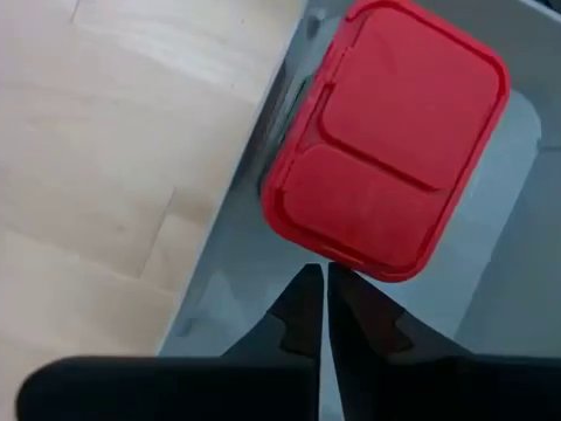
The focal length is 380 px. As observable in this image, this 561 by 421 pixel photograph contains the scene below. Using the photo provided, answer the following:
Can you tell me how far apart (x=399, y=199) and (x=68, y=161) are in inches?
5.66

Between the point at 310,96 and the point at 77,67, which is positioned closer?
the point at 310,96

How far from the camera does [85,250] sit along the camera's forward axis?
0.170 meters

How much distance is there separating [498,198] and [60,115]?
0.664ft

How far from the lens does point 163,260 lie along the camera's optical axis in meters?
0.173

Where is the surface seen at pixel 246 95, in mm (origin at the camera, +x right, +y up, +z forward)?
(-15, 51, 168)

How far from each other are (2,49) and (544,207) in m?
0.241

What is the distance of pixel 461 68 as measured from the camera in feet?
0.292

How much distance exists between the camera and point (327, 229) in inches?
3.59

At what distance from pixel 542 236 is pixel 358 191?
11.4 cm

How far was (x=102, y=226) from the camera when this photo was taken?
0.169 m

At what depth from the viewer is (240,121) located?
169mm

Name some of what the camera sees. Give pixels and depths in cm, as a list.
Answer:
- red-lidded spice tin (386,139): 8.9 cm

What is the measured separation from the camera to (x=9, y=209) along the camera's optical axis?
166mm

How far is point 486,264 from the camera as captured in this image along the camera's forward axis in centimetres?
17.9

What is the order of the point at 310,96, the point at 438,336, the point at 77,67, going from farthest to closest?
the point at 77,67, the point at 310,96, the point at 438,336

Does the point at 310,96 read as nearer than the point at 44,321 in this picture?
Yes

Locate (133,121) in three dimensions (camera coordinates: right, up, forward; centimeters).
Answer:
(-6.4, 3.9, 16.6)
